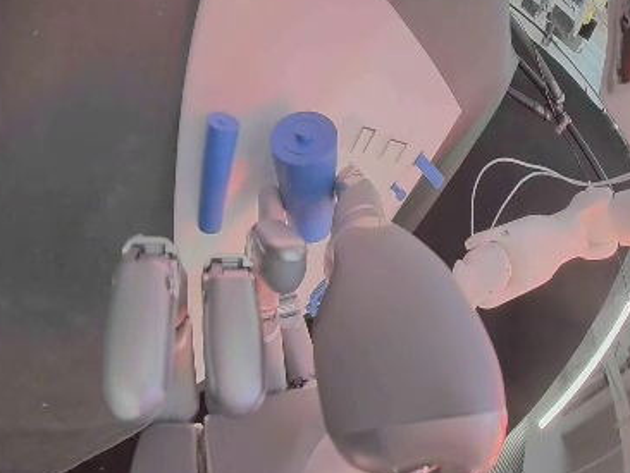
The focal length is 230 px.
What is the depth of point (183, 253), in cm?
12.9
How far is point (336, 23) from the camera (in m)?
0.097
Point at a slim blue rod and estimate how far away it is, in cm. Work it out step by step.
Location: (221, 172)
Edge pixels: (211, 233), (224, 114)
Span in pixels = √((224 - 211)² + (233 - 114)²) = 120 px
Actual span ≈ 4.9 cm
Distance from the camera = focal length × actual span / span in pixels = 230 × 4.9 / 120 = 9.4 cm
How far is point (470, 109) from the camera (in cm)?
34.7
